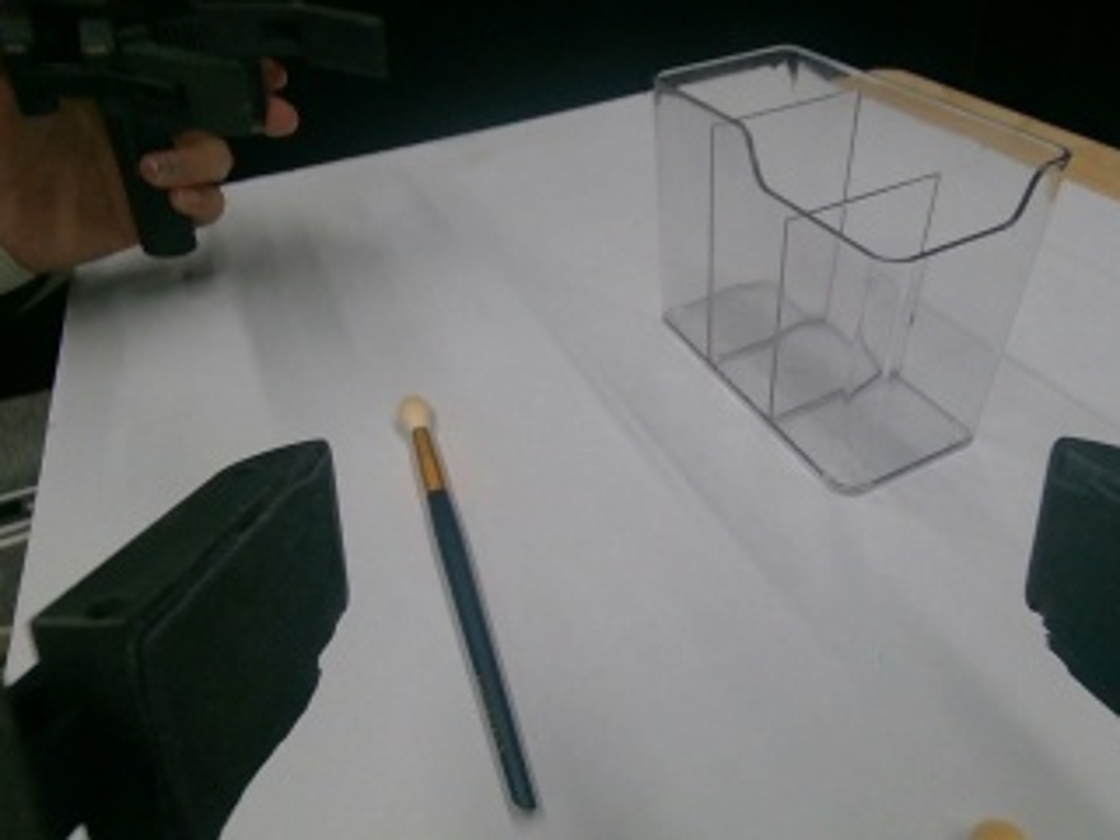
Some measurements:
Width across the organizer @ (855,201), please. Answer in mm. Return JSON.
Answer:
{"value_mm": 132}
